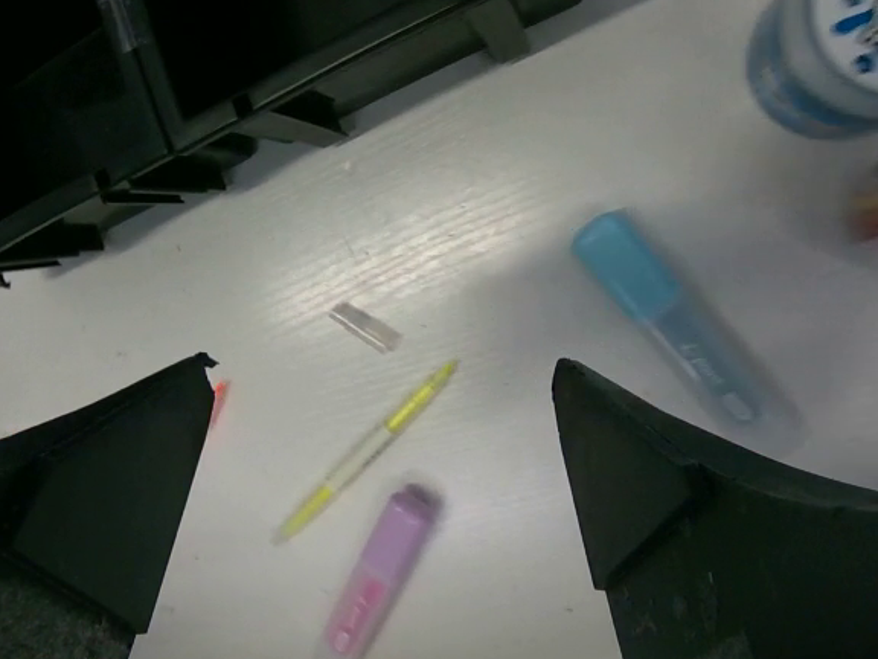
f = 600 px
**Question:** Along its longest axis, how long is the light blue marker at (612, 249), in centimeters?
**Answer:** About 9.9 centimeters.

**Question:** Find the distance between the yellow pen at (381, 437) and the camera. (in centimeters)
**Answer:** About 29.7 centimeters.

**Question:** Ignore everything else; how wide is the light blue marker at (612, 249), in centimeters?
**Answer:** About 2.1 centimeters.

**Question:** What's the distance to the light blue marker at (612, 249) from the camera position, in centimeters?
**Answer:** About 23.4 centimeters.

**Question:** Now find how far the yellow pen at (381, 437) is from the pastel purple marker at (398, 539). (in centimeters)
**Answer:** About 4.9 centimeters.

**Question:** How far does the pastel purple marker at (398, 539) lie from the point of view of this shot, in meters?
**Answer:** About 0.288 meters.

